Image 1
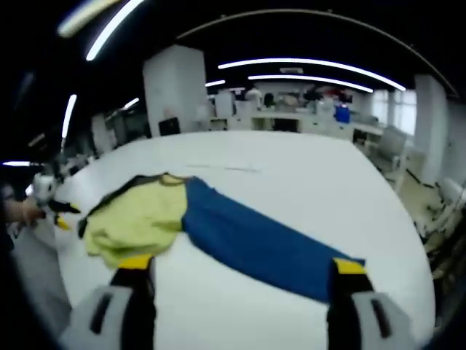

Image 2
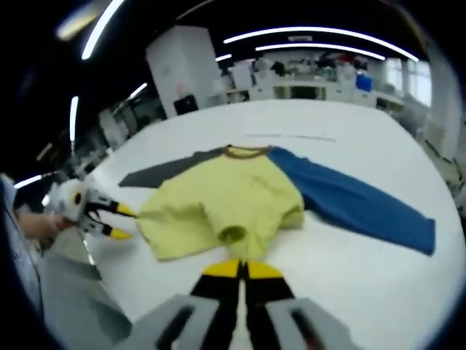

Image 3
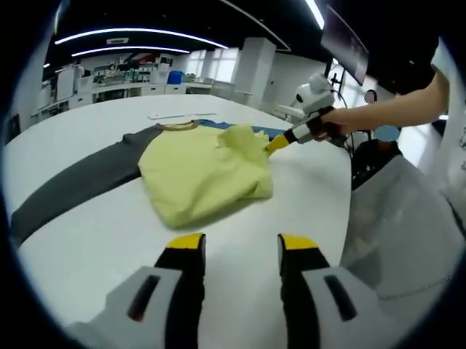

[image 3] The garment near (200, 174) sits 0.224 metres from the camera.
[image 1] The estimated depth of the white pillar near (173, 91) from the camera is 2.192 metres.
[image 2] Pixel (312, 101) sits 0.766 metres from the camera.
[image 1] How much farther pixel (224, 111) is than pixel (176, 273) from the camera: 2.106 metres.
